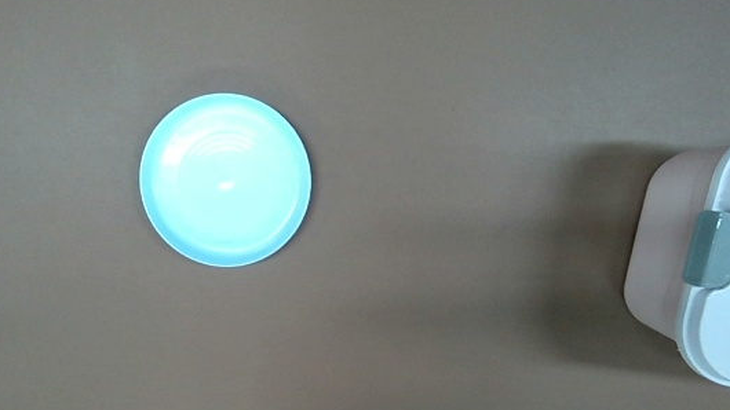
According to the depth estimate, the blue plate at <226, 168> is 587 mm from the camera.
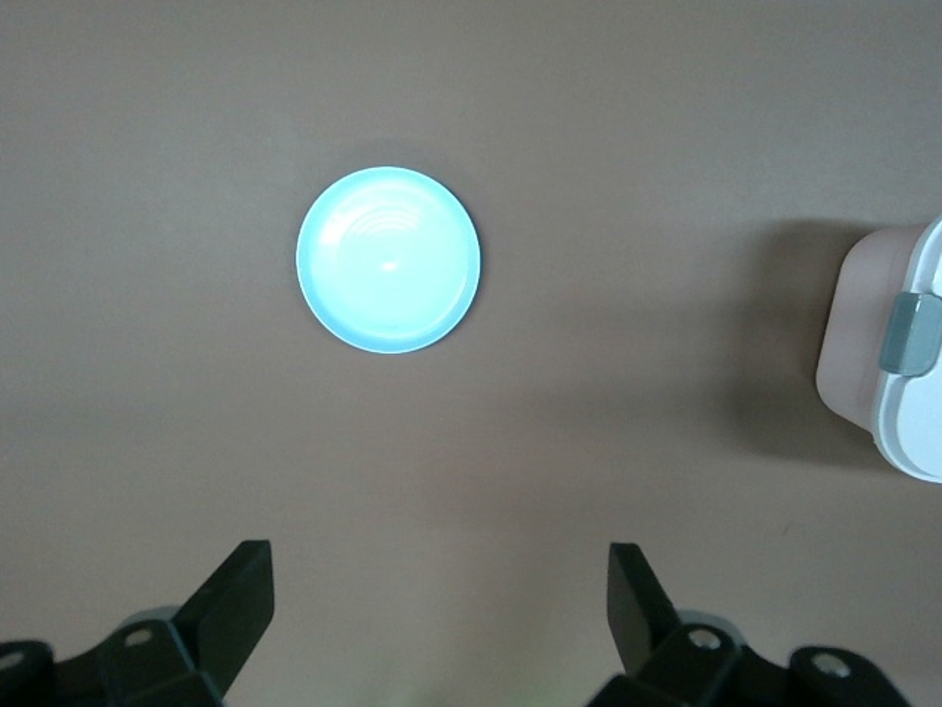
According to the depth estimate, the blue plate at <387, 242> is 584 mm from the camera.
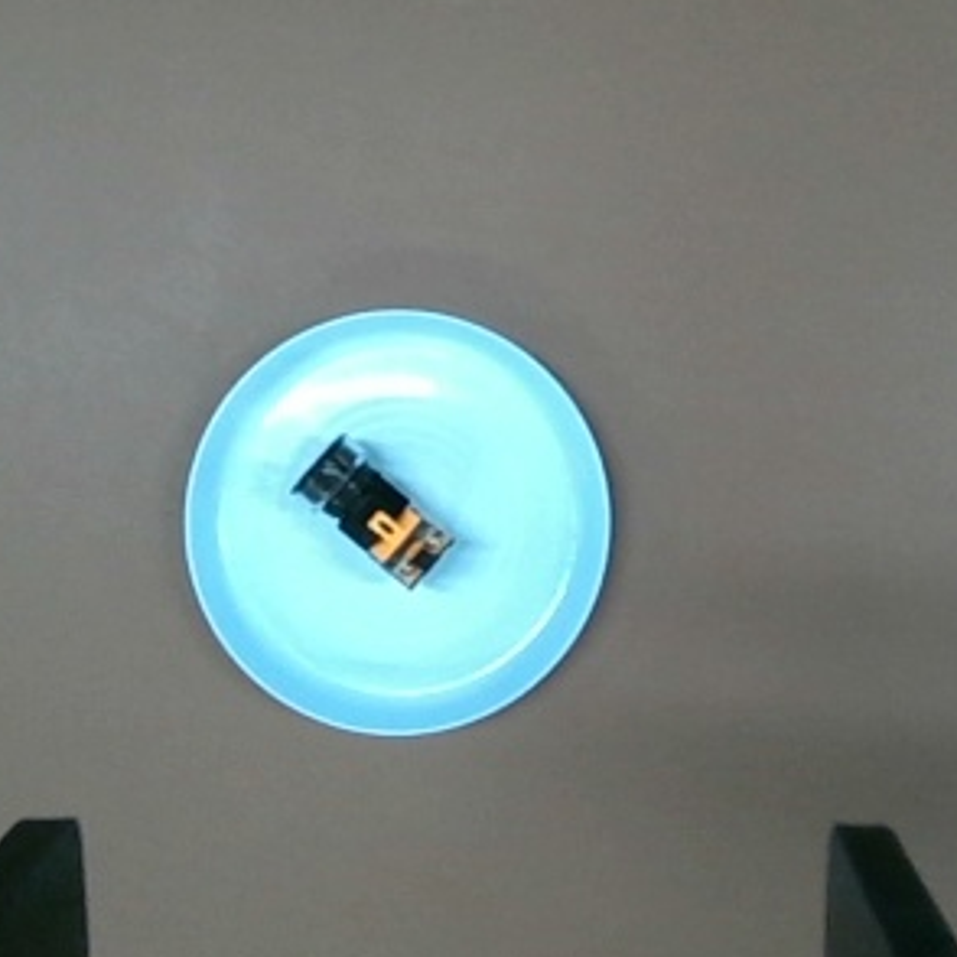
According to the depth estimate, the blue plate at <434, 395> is 566 mm from the camera.
